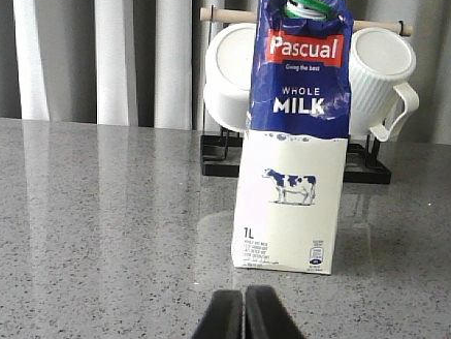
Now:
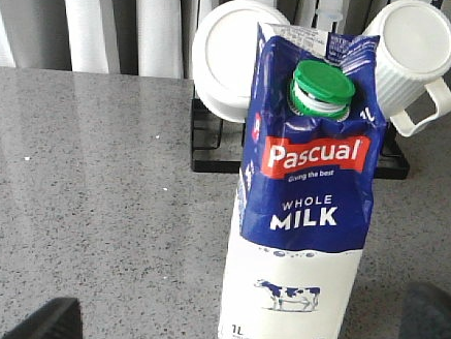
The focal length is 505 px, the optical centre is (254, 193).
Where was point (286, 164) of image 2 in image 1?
[283, 51]
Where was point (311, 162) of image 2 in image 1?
[302, 56]
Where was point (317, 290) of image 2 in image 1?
[313, 180]
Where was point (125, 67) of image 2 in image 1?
[142, 122]
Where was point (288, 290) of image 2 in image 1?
[290, 179]
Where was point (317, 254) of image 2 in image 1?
[311, 139]
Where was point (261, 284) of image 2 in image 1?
[268, 174]
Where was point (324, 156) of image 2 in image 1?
[311, 53]
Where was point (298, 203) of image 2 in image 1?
[294, 90]
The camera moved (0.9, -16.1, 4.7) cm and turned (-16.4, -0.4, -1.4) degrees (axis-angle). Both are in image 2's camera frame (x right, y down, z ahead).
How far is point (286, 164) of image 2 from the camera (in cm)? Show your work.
Match in image 1: (283, 51)
Lens distortion: small
Corrected for the turn = (283, 51) rotated by (16.4, 0.4, 1.4) degrees = (297, -123)
Shift in y = -123 - 164 = -287 px
Pixels from centre = -123 - 193 = -316 px
Depth = (focal length * move down - pixels from centre * move ahead) / shift = (505 * (-16.1) - (-316) * 4.7) / (-287) = (-8130.5 - (-1485.2)) / (-287) = -6645.3 / (-287) = 23.2 cm
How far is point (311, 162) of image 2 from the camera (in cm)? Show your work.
Match in image 1: (302, 56)
Lens distortion: small
Corrected for the turn = (302, 56) rotated by (16.4, 0.4, 1.4) degrees = (318, -116)
Shift in y = -116 - 162 = -278 px
Pixels from centre = -116 - 193 = -309 px
Depth = (focal length * move down - pixels from centre * move ahead) / shift = (505 * (-16.1) - (-309) * 4.7) / (-278) = (-8130.5 - (-1452.3)) / (-278) = -6678.2 / (-278) = 24.0 cm
